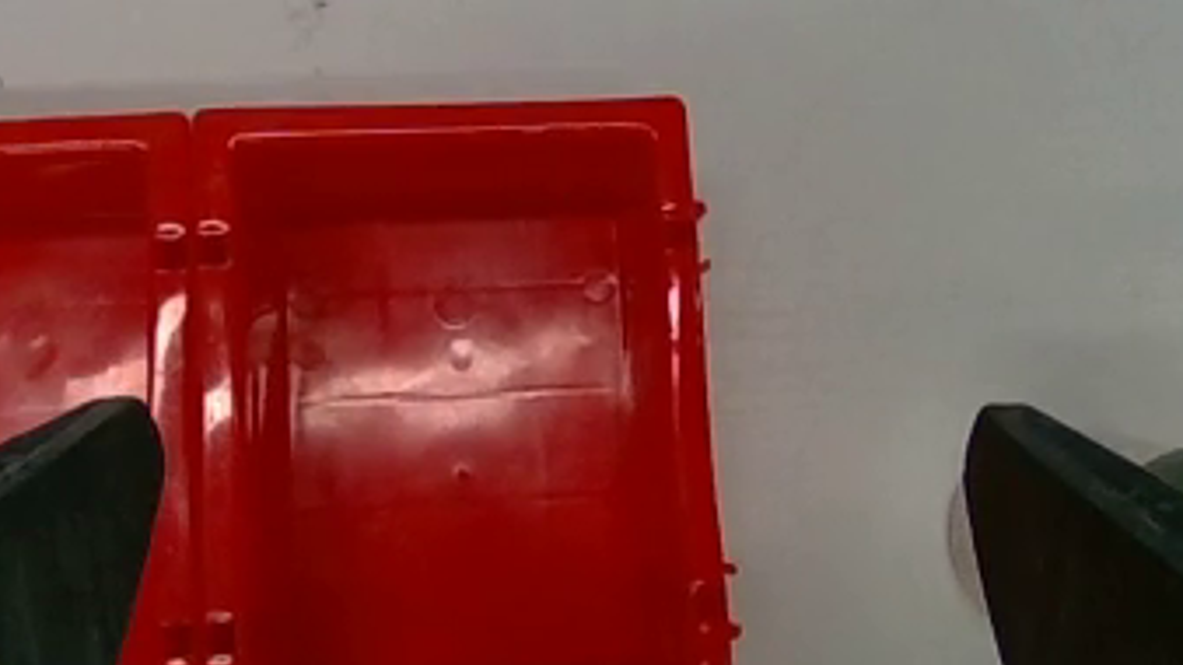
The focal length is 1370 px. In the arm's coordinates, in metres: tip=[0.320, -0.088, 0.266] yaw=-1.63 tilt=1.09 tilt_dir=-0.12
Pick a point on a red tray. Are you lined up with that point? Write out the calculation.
Red tray: pixel (435, 600)
Where the gripper would land, going straight down: (491, 499)
Offset right in the image ≈ -0.014 m
Offset up in the image ≈ -0.028 m
Image right, in the arm's axes = (cos(yaw), sin(yaw)) = (cos(-1.63), sin(-1.63)) = (-0.059, -0.998)
Image up, in the arm's axes = (-sin(yaw), cos(yaw)) = (0.998, -0.059)
Move = offset right × image right + offset up × image up = -0.014 × (-0.059, -0.998) + (-0.028) × (0.998, -0.059) = (-0.027, 0.016) m
Target = tip + move = (0.320, -0.088) + (-0.027, 0.016) = (0.293, -0.072) m
Distance to move = √((-0.027)² + 0.016²) = 0.031 m
Lined up (within 0.02 m)? 0.031 ≥ 0.02, so no
